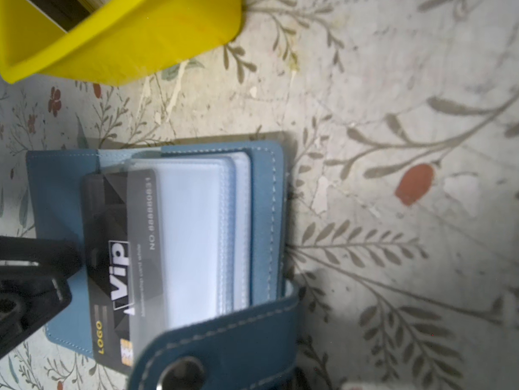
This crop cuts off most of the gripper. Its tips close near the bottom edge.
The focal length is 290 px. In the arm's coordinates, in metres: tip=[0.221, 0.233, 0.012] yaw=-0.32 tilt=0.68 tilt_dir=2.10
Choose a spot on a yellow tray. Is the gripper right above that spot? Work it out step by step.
Yellow tray: at (175, 14)
Where the gripper would land: (284, 385)
Gap right in the picture ≈ -0.018 m
Gap up in the picture ≈ 0.103 m
Picture right, in the arm's axes = (cos(yaw), sin(yaw)) = (cos(-0.32), sin(-0.32)) = (0.949, -0.315)
Picture up, in the arm's axes = (-sin(yaw), cos(yaw)) = (0.315, 0.949)
Move = gap right * picture right + gap up * picture up = -0.018 * (0.949, -0.315) + 0.103 * (0.315, 0.949) = (0.015, 0.103) m
Target = tip + move = (0.221, 0.233) + (0.015, 0.103) = (0.236, 0.336) m
Distance to move = sqrt(0.015^2 + 0.103^2) = 0.104 m
Lined up (within 0.02 m)? 0.104 >= 0.02, so no
